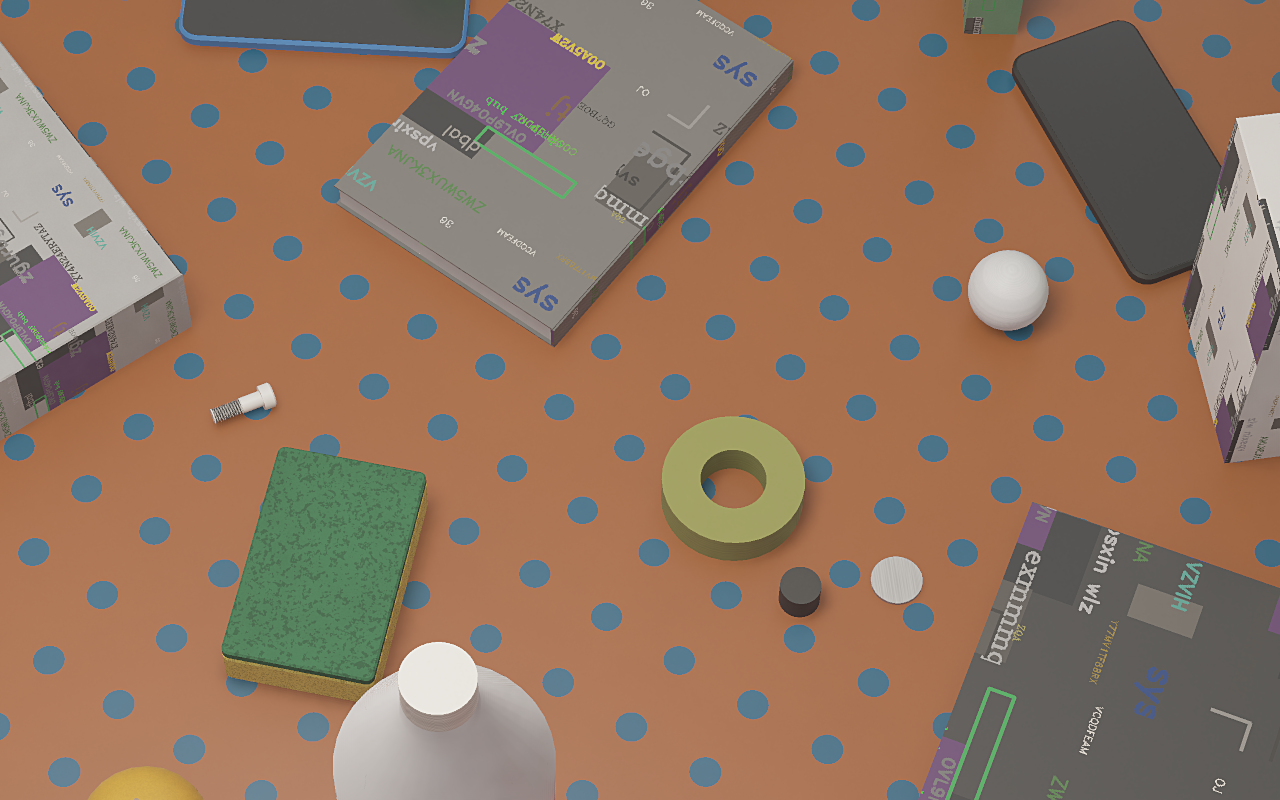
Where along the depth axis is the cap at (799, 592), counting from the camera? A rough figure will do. ~1.7 metres
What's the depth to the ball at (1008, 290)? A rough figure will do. ~1.7 metres
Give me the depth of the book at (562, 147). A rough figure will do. ~1.8 metres
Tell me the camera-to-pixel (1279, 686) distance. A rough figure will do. ~1.7 metres
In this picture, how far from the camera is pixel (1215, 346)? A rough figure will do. ~1.7 metres
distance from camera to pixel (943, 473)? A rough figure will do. ~1.7 metres
